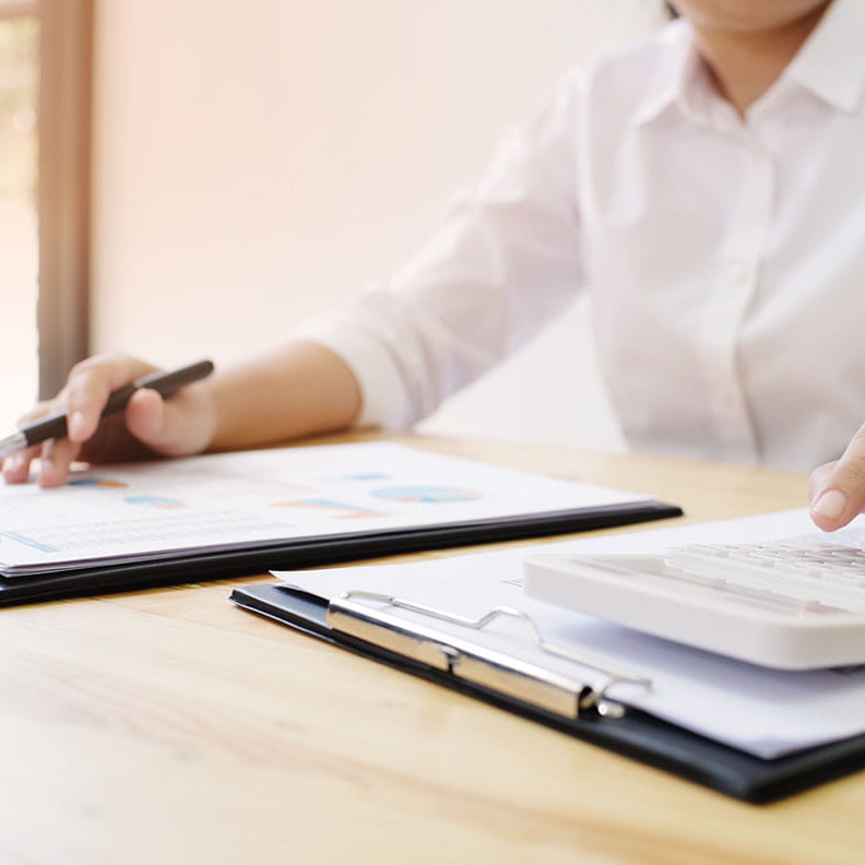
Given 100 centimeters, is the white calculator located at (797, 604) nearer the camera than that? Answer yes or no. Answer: Yes
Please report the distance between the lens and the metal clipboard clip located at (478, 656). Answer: 54.4 centimeters
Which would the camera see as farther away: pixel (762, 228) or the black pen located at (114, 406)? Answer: Pixel (762, 228)
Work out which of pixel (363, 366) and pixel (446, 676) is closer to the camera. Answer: Pixel (446, 676)
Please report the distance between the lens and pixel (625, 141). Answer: 124.6 centimeters
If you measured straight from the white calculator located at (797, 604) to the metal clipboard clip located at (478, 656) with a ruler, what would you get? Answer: 10.2 centimeters
